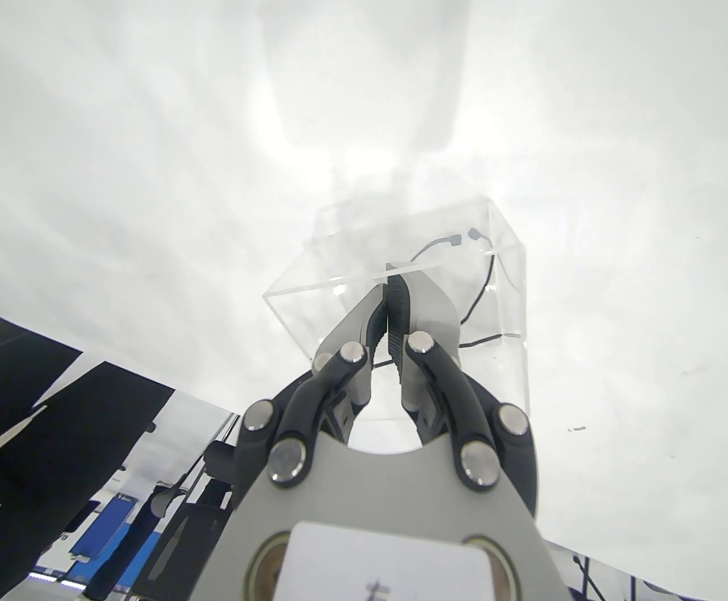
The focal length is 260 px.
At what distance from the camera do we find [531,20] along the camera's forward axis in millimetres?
76

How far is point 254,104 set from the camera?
10.0 centimetres

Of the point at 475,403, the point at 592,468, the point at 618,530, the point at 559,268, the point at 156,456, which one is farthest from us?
the point at 156,456

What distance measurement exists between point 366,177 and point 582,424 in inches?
8.82

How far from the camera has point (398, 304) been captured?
0.345 feet

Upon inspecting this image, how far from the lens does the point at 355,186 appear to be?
0.11m

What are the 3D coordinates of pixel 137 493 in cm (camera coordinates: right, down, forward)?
(-265.1, 226.6, 269.2)

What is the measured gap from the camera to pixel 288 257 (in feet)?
0.46

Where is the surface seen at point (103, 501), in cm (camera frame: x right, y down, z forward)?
(-276.6, 216.1, 244.9)

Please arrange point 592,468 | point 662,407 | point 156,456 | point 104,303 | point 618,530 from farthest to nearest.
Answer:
point 156,456, point 618,530, point 592,468, point 104,303, point 662,407

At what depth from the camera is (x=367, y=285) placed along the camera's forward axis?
14.3 centimetres

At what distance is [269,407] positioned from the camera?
0.07 m

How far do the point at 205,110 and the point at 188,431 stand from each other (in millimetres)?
2609

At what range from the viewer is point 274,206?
123mm

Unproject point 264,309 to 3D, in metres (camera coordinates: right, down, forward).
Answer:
(-0.080, 0.019, 0.166)

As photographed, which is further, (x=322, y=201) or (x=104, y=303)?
(x=104, y=303)

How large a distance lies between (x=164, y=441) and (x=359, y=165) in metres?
3.04

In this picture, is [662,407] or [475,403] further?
[662,407]

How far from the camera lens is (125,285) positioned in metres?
0.17

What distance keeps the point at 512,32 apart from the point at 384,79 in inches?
1.62

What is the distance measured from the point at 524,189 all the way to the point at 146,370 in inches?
12.71

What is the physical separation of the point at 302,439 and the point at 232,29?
13.3 cm

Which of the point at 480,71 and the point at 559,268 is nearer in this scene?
the point at 480,71
